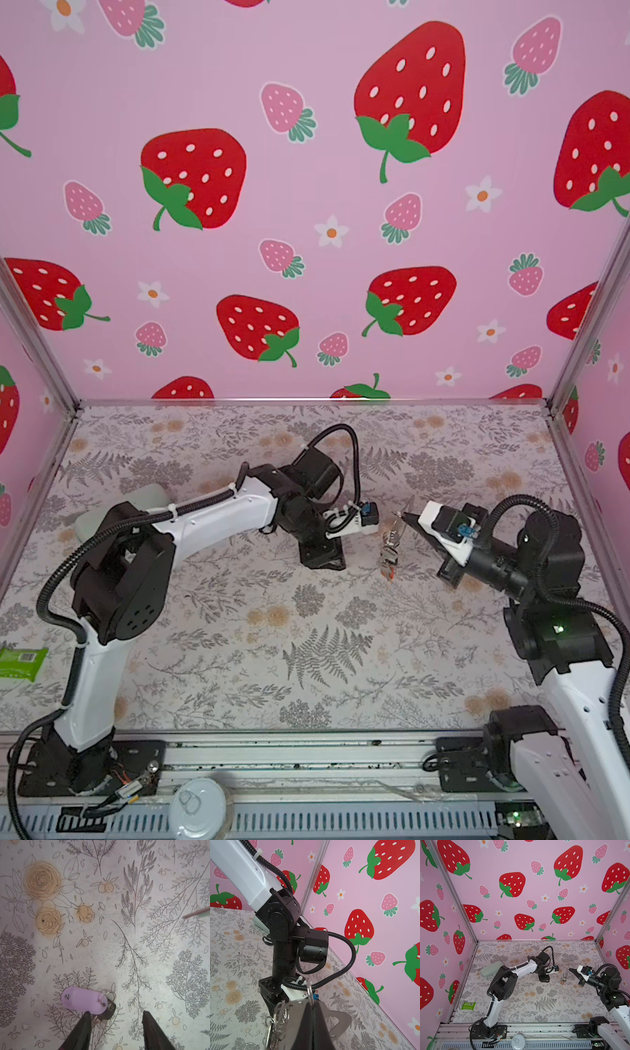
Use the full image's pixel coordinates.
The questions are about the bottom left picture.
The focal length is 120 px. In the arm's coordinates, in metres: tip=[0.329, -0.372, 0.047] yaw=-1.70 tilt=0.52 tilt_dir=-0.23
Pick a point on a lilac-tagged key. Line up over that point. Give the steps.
Lilac-tagged key: at (84, 1000)
Going straight down, the gripper lands at: (115, 1000)
Offset right in the image ≈ -0.033 m
Offset up in the image ≈ 0.002 m
Image right, in the arm's axes = (cos(yaw), sin(yaw)) = (cos(-1.70), sin(-1.70)) = (-0.129, -0.992)
Image up, in the arm's axes = (-sin(yaw), cos(yaw)) = (0.992, -0.129)
Move = offset right × image right + offset up × image up = -0.033 × (-0.129, -0.992) + 0.002 × (0.992, -0.129) = (0.006, 0.032) m
Goal = tip + move = (0.329, -0.372) + (0.006, 0.032) = (0.335, -0.340) m
Length of the move = √(0.006² + 0.032²) = 0.033 m
Already lined up (within 0.02 m)? 0.033 ≥ 0.02, so no
